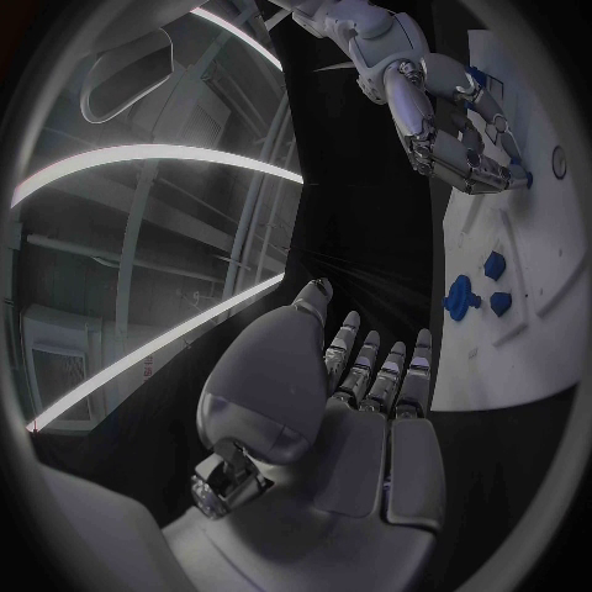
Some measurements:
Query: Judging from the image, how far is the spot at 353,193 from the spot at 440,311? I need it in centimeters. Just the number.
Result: 125.9
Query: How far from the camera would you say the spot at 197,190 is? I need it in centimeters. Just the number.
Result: 194.0
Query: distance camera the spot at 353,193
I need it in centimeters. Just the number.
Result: 126.5
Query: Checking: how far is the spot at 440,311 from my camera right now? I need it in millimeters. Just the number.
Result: 258
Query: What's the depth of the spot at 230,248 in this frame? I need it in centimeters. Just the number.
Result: 225.0
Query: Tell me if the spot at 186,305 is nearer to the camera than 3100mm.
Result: Yep.
